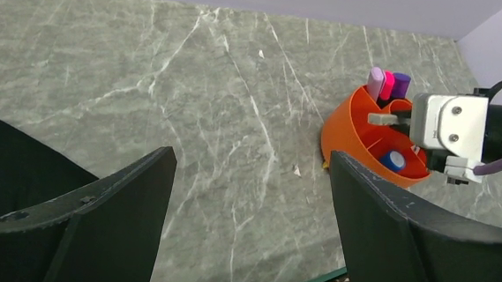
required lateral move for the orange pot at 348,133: right
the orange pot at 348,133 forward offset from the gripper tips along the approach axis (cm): 18
